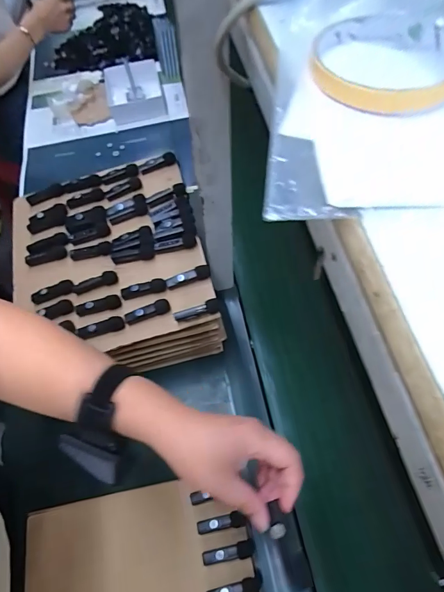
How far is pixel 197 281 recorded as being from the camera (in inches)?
21.54

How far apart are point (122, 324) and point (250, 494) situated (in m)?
0.31

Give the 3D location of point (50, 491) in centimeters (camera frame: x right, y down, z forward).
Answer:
(-23.9, 27.3, 50.7)

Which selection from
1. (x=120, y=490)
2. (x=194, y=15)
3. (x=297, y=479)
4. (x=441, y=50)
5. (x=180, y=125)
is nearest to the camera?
(x=441, y=50)

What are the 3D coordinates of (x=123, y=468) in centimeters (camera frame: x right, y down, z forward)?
(-8.9, 15.7, 33.0)

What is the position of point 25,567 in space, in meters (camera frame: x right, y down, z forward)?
(-0.253, 0.352, 0.462)

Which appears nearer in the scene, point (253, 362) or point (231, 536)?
point (231, 536)

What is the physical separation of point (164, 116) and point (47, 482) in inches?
31.67

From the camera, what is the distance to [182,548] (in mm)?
459

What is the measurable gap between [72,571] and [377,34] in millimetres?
631

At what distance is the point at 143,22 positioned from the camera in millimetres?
1101

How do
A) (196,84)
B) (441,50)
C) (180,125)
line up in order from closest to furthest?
(441,50)
(196,84)
(180,125)

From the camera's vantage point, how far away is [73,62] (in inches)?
43.13

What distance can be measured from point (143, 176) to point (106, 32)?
67.8 centimetres

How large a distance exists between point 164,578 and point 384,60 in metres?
0.57

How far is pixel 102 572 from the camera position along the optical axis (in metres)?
0.46

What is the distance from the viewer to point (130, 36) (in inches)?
42.21

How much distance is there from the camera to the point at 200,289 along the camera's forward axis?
1.789 feet

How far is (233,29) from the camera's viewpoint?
0.948 feet

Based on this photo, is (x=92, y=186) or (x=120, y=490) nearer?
(x=120, y=490)

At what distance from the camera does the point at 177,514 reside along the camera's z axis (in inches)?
18.89

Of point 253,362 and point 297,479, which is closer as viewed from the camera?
point 297,479

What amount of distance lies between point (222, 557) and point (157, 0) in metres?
1.43
